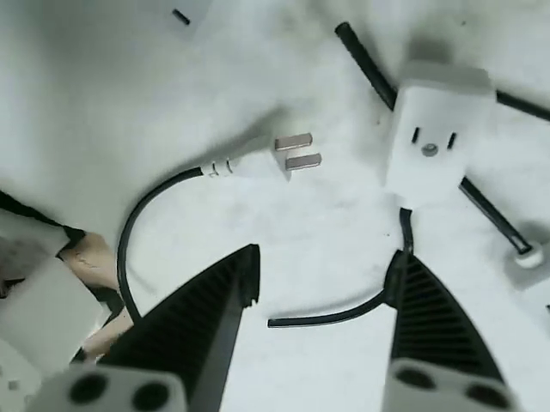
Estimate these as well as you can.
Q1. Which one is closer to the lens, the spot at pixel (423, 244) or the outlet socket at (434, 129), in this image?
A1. The outlet socket at (434, 129)

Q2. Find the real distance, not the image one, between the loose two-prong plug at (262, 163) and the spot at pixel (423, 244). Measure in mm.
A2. 90 mm

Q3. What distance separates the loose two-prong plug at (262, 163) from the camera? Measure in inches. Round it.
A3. 7 in

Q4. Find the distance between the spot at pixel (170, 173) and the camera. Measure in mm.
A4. 186 mm

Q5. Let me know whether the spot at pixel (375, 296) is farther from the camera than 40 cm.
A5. No

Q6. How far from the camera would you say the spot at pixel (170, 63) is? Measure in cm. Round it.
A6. 16 cm

